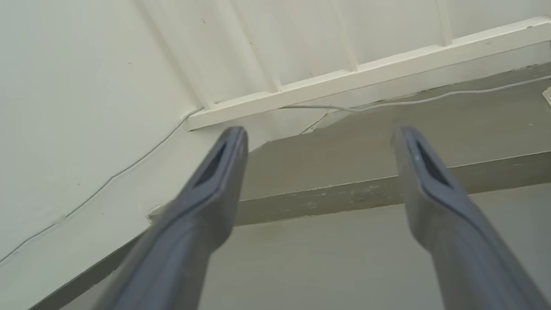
- Let me know whether the point at (412, 152) is farther from the camera than 7 centimeters.
- yes
- i need the depth for the point at (137, 43)
- 85.4 centimeters
- For this image, determine the depth of the point at (79, 10).
- 78.4 centimeters
- quick q: the point at (490, 284) under 3 centimeters from the cam?
- no
- Say the depth of the point at (271, 275).
- 77.0 centimeters
- I'd like the distance from the camera to the point at (537, 237).
- 57.1 centimeters
- Depth to the point at (505, 179), please.
- 65.3 centimeters
